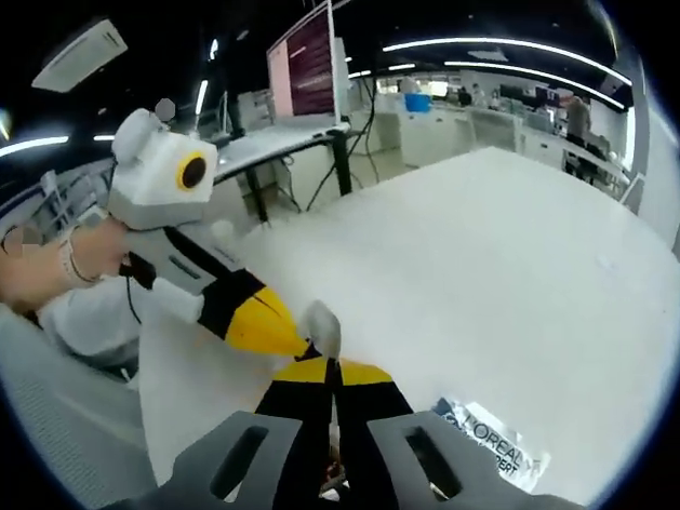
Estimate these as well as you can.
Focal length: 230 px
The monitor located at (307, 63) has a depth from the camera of 31.5 centimeters.
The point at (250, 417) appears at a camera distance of 5.3 centimeters.
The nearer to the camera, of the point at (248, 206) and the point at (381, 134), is the point at (248, 206).
